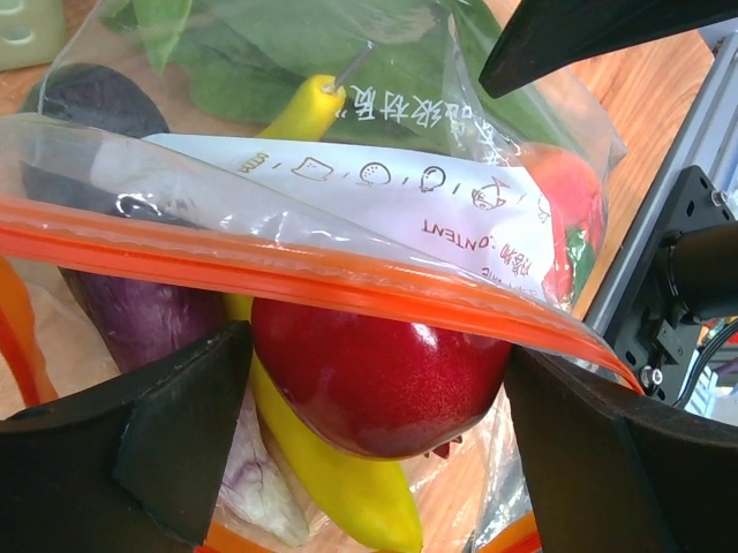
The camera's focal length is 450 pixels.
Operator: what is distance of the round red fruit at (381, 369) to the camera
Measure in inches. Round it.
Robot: Roughly 4 inches.
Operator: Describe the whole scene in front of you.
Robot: A clear zip bag with an orange-red seal sits on a wood-look surface, holding a shiny red fruit, a long yellow item, a purple eggplant and green leaves. Your dark gripper fingers are around the red fruit near the bag's opening. Black and metal hardware is visible off to the right.
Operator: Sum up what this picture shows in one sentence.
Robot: Your dark gripper is at a shiny red fruit in a clear zip bag that also holds other colourful produce.
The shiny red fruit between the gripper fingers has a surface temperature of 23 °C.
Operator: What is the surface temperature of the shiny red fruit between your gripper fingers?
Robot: 23 °C
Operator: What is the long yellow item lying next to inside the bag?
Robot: It is lying next to a round red fruit and a dark purple eggplant.
